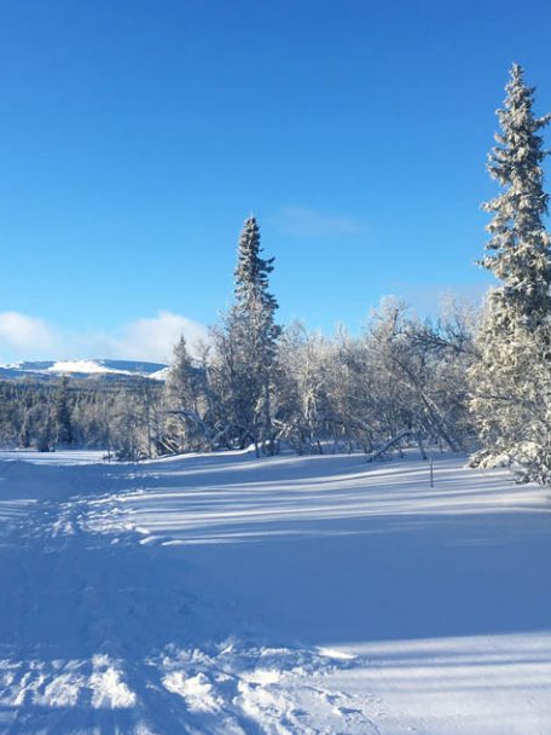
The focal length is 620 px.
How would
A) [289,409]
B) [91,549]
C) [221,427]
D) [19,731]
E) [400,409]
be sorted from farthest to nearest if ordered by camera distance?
1. [221,427]
2. [289,409]
3. [400,409]
4. [91,549]
5. [19,731]

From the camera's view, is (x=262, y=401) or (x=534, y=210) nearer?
(x=534, y=210)

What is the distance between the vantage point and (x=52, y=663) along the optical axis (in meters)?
5.65

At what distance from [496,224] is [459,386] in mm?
6733

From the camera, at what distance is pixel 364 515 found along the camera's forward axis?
42.6 ft

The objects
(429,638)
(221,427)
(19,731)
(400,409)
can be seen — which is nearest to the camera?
(19,731)

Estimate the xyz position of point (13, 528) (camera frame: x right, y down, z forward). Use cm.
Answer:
(-547, 330, 1316)

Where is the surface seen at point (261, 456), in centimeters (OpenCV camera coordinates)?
(-86, 468, 3520)

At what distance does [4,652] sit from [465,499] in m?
10.0

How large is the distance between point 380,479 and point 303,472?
7.51 meters

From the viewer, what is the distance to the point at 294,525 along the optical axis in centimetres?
1250

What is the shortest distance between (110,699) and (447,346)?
16052 mm

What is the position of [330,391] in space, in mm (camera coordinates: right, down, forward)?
(2776, 1056, 33068)

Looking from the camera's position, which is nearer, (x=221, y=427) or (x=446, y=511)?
(x=446, y=511)

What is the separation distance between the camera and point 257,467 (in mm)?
29136

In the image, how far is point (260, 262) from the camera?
40.6 m

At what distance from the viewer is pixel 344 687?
530 centimetres

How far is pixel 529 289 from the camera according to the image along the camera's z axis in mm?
18199

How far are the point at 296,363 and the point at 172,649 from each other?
31955mm

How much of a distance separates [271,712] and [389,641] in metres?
1.76

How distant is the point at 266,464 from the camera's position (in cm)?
2920

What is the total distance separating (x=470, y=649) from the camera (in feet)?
19.2

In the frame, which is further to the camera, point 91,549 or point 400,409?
point 400,409
